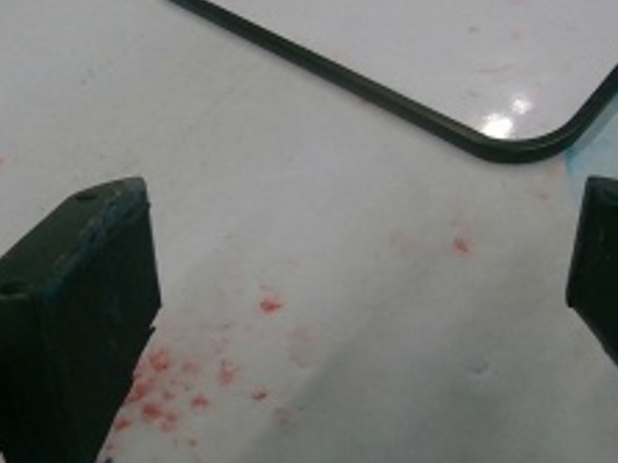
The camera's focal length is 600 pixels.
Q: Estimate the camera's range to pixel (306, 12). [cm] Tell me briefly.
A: It's roughly 18.9 cm from the lens.
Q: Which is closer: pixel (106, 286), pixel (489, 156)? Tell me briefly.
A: Pixel (106, 286) is nearer.
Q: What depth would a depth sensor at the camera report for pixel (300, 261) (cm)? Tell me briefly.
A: Looks like 14.2 cm.
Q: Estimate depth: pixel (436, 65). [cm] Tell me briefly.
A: It's roughly 16.5 cm from the lens.
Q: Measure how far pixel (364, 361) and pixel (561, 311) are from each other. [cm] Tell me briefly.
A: About 4.2 cm apart.
